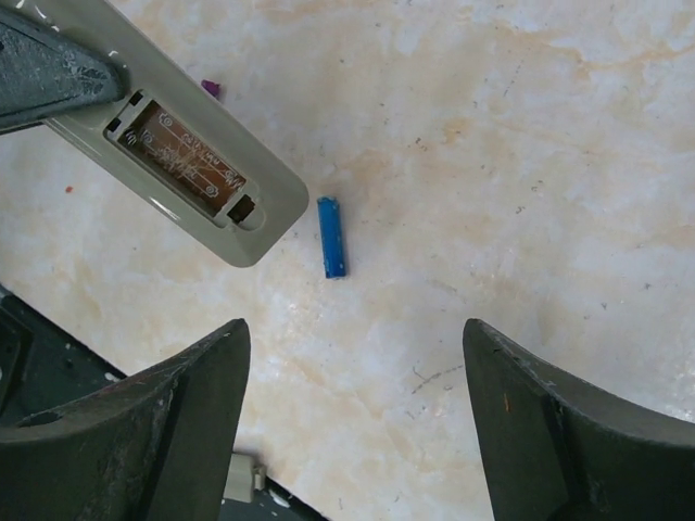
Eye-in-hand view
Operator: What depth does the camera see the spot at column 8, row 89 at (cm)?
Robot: 15.8 cm
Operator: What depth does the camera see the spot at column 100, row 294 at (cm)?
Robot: 32.4 cm
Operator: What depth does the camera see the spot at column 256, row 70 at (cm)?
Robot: 27.8 cm
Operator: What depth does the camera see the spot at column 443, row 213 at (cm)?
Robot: 22.5 cm
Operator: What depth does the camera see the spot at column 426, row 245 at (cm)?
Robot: 22.8 cm
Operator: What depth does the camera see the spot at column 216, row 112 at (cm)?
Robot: 18.5 cm
